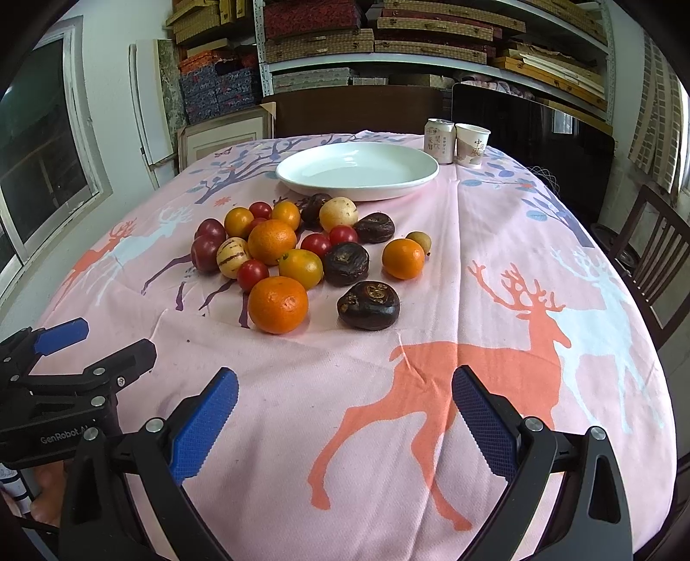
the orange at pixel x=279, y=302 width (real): 4.4 cm.
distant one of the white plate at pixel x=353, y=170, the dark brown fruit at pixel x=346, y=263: The white plate.
